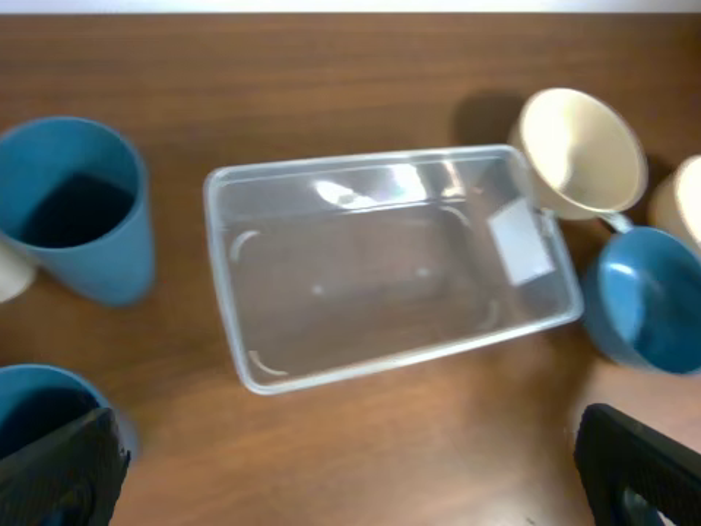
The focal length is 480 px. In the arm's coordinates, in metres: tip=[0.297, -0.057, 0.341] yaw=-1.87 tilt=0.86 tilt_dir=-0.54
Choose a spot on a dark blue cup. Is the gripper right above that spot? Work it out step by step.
Dark blue cup: at (21, 401)
Where the gripper would land: (245, 444)
Offset right in the image ≈ -0.139 m
Offset up in the image ≈ 0.021 m
Image right, in the arm's axes = (cos(yaw), sin(yaw)) = (cos(-1.87), sin(-1.87)) = (-0.295, -0.956)
Image up, in the arm's axes = (-sin(yaw), cos(yaw)) = (0.956, -0.295)
Move = offset right × image right + offset up × image up = -0.139 × (-0.295, -0.956) + 0.021 × (0.956, -0.295) = (0.061, 0.127) m
Target = tip + move = (0.297, -0.057) + (0.061, 0.127) = (0.358, 0.070) m
Distance to move = √(0.061² + 0.127²) = 0.141 m
Lined up (within 0.02 m)? 0.141 ≥ 0.02, so no
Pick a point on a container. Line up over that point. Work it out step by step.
Container: at (390, 260)
Where the gripper would land: (245, 444)
Offset right in the image ≈ 0.137 m
Offset up in the image ≈ 0.188 m
Image right, in the arm's axes = (cos(yaw), sin(yaw)) = (cos(-1.87), sin(-1.87)) = (-0.295, -0.956)
Image up, in the arm's axes = (-sin(yaw), cos(yaw)) = (0.956, -0.295)
Move = offset right × image right + offset up × image up = 0.137 × (-0.295, -0.956) + 0.188 × (0.956, -0.295) = (0.139, -0.186) m
Target = tip + move = (0.297, -0.057) + (0.139, -0.186) = (0.436, -0.243) m
Distance to move = √(0.139² + (-0.186)²) = 0.232 m
Lined up to begin with (within 0.02 m)? 0.232 ≥ 0.02, so no
